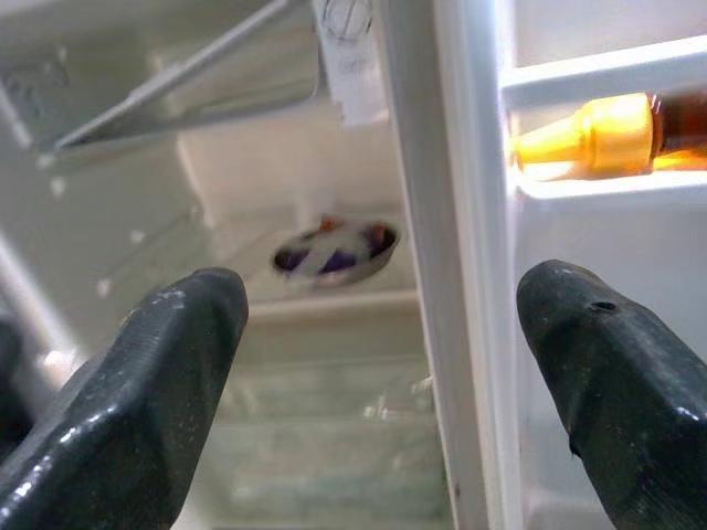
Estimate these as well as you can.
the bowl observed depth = 0.530 m.
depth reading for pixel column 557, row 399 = 0.084 m.
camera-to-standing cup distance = Standing cup not found.
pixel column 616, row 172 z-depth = 0.191 m.
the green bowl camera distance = Green bowl not visible.
